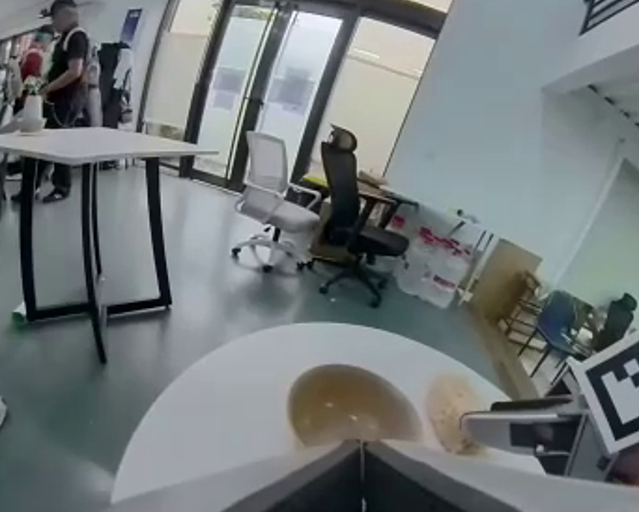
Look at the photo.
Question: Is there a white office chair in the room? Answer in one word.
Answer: Yes

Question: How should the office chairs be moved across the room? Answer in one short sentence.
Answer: Roll them slowly on their wheels, keeping clear of the table legs.

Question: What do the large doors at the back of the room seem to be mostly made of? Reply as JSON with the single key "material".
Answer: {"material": "glass"}

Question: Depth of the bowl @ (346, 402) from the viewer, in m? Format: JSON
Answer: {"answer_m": 0.23}

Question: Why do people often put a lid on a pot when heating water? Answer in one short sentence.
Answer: A lid keeps the heat in, so the water boils sooner.

